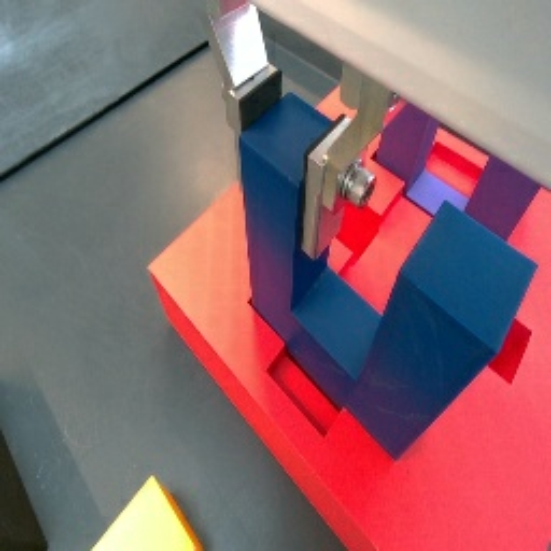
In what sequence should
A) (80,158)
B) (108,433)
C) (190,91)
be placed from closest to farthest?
(108,433) → (80,158) → (190,91)

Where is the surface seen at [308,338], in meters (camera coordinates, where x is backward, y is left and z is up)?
(-0.174, -0.020, -0.025)

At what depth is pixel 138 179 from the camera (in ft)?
1.099

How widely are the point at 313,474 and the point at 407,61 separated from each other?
0.478ft

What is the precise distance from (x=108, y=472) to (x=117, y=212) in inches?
7.00

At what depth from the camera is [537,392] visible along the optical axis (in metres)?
0.178

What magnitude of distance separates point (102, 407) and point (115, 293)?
0.238 feet

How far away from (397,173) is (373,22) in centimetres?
20.2

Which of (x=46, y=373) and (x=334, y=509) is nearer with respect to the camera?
(x=334, y=509)

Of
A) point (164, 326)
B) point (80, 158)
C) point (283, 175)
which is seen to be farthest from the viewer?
point (80, 158)

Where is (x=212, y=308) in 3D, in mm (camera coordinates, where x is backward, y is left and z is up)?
(-205, 35, -15)

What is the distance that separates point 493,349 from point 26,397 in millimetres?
281

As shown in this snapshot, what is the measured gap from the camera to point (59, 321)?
26.5 centimetres

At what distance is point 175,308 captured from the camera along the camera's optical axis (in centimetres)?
21.9

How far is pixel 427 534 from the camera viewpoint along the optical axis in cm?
15.0

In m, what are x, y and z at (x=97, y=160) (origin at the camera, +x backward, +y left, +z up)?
(-0.348, 0.179, 0.090)

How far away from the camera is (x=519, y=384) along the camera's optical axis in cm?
18.0

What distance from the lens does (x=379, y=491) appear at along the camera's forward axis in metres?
0.158

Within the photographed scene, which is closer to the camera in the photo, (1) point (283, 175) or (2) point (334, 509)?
(1) point (283, 175)

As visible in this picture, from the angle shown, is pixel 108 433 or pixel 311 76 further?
pixel 311 76

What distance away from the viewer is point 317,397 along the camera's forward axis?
0.190 metres

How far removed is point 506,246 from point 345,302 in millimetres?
82

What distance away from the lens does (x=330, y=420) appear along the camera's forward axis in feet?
0.604
